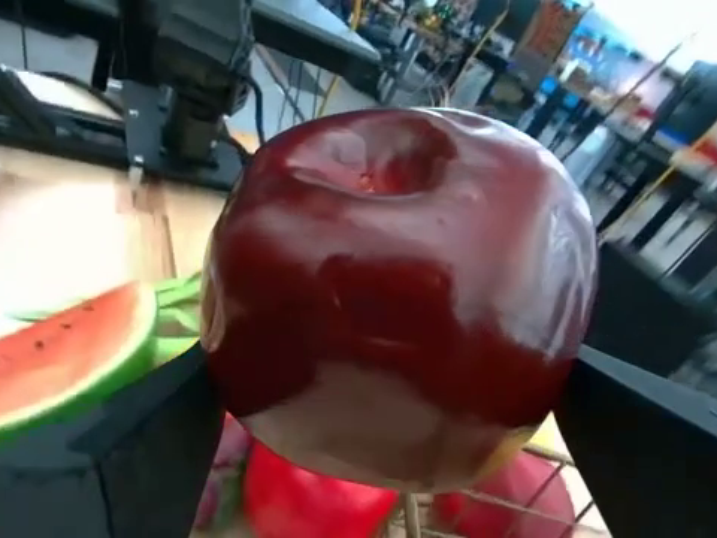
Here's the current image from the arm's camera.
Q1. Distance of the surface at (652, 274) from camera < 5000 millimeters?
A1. yes

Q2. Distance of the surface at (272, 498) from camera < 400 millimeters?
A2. yes

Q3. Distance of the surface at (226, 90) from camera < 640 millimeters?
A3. yes

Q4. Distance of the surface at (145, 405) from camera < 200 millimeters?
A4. yes

